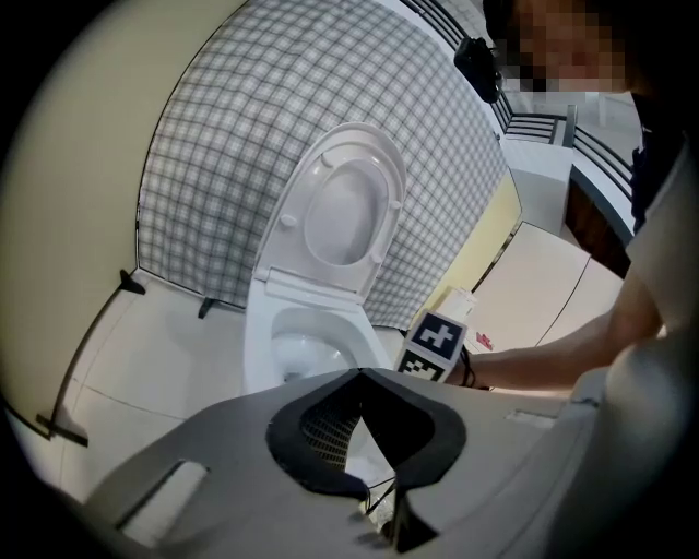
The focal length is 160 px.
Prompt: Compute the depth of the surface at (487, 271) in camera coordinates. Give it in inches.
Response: 61.9 in

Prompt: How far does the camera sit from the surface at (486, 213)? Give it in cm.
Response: 106.2 cm

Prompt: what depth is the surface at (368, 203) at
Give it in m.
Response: 0.513 m

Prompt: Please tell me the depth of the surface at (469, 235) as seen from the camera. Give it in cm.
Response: 111.1 cm

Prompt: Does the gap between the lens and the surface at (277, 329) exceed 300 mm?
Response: yes

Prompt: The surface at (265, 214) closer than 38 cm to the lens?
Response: no

